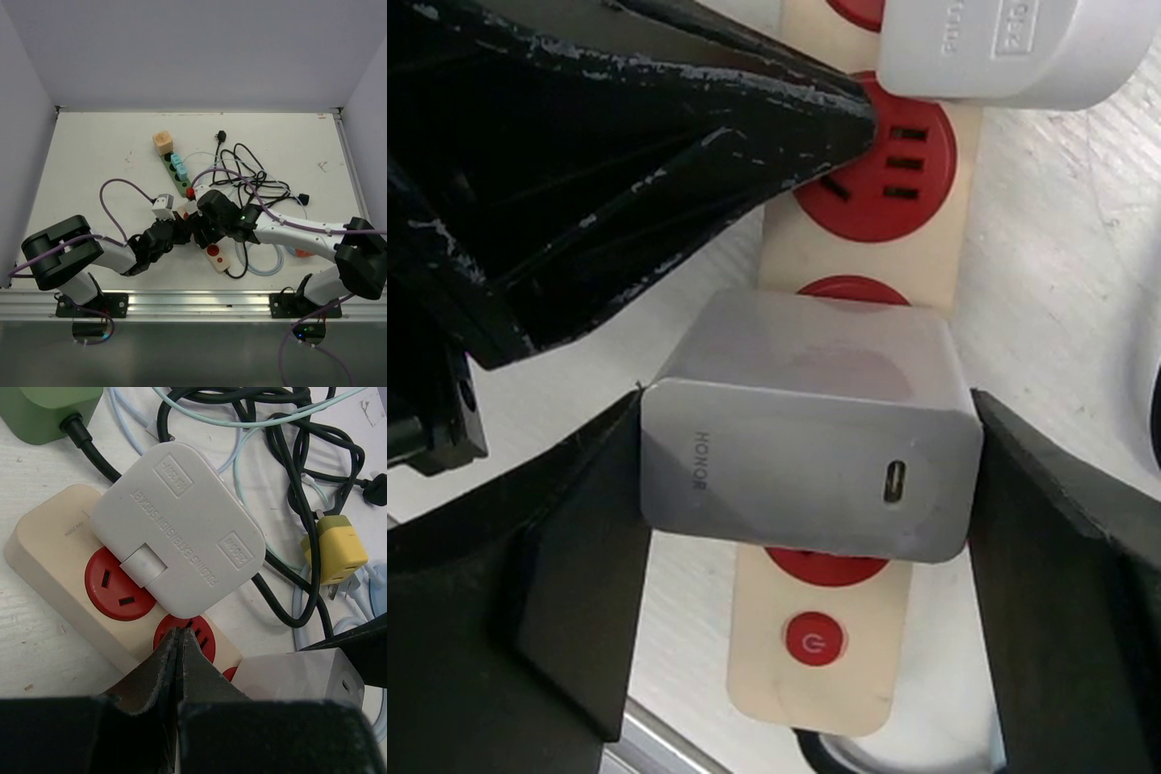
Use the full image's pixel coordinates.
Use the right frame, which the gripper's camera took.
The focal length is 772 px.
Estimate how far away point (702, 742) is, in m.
0.250
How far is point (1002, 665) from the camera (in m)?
0.118
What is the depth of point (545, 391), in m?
0.223
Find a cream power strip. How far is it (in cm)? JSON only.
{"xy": [851, 680], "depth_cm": 20.1}
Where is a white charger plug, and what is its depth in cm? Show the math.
Position in the image: (812, 442)
Edges: (642, 404), (981, 443)
Apparent span = √((981 - 642)² + (443 - 404)²) = 341 px
Real span ≈ 5.4 cm
Distance = focal length · real span / apparent span = 772 · 5.4 / 341 = 12.2 cm
